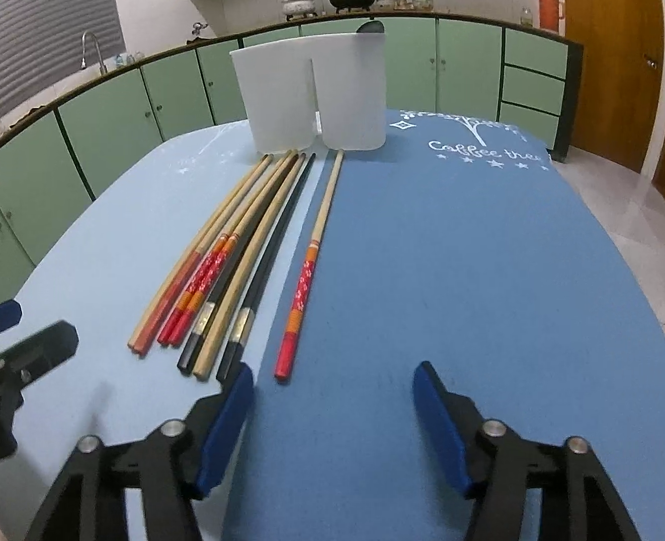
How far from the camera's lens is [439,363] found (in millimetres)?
123

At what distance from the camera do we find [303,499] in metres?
0.09

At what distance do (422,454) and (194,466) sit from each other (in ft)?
0.26

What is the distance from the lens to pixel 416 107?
1617 mm

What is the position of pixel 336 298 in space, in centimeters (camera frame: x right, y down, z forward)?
(0.2, 1.4, 15.6)

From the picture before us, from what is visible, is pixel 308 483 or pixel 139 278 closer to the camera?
pixel 308 483

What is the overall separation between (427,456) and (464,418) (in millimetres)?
32

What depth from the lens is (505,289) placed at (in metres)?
0.15

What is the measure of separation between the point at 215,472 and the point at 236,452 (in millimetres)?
43

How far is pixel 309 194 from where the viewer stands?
23.7 centimetres

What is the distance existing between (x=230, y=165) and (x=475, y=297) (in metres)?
0.27

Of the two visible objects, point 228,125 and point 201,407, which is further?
point 228,125

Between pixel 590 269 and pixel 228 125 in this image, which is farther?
pixel 228 125

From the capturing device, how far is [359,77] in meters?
0.24

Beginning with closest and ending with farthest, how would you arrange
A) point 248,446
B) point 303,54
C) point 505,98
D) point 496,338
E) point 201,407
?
point 201,407 → point 248,446 → point 496,338 → point 303,54 → point 505,98

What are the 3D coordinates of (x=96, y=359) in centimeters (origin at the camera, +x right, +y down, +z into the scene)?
(-14.2, 5.0, 14.0)

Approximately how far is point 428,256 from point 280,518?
0.498 ft

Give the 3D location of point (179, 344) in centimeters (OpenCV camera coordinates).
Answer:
(-8.0, 3.7, 14.4)

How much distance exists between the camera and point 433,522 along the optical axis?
0.249 feet

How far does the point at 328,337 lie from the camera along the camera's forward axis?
140 millimetres

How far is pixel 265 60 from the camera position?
23.5 centimetres

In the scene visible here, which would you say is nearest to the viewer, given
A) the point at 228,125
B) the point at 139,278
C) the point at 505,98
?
the point at 139,278

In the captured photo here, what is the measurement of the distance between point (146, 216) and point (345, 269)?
20.9cm
